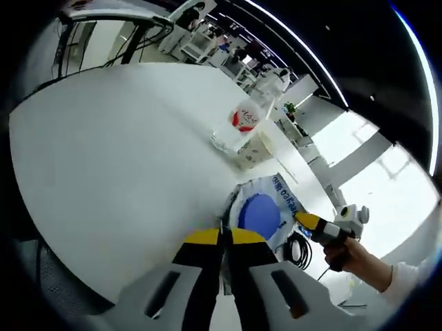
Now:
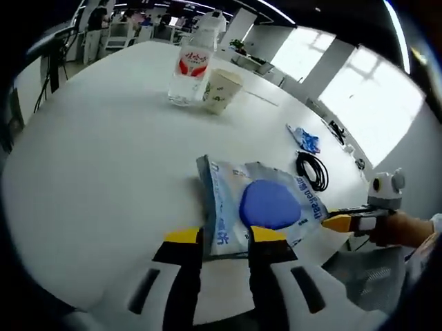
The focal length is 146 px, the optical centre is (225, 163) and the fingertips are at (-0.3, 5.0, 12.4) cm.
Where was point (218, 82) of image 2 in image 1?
[256, 144]
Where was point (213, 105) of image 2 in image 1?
[243, 161]
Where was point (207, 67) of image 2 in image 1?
[254, 128]
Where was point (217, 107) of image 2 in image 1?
[245, 165]
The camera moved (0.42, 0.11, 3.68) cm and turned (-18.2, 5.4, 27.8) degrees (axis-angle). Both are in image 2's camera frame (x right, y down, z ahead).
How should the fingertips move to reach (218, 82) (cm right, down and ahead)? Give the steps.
In image 1: (256, 144)
Lens distortion: too large to triangulate
Depth: about 22.8 cm
Right of the camera: about -1.2 cm
Down from the camera: about -14.4 cm
From the fingertips = (right, down, depth) - fingertips = (-1.2, -14.4, 22.8) - (-0.3, 5.0, 12.4) = (-0.9, -19.4, 10.4) cm
Between the fingers? no
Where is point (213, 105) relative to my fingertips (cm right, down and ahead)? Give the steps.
In image 1: (243, 161)
Lens distortion: small
With the camera's turn undone = (243, 161) rotated by (18.2, -5.4, -27.8) degrees = (216, 109)
Shift in y = 109 - 105 = 4 px, too small to triangulate
Depth: about 26.2 cm
Right of the camera: about -2.3 cm
Down from the camera: about -11.1 cm
From the fingertips = (right, down, depth) - fingertips = (-2.3, -11.1, 26.2) - (-0.3, 5.0, 12.4) = (-2.0, -16.1, 13.8) cm
Between the fingers? no
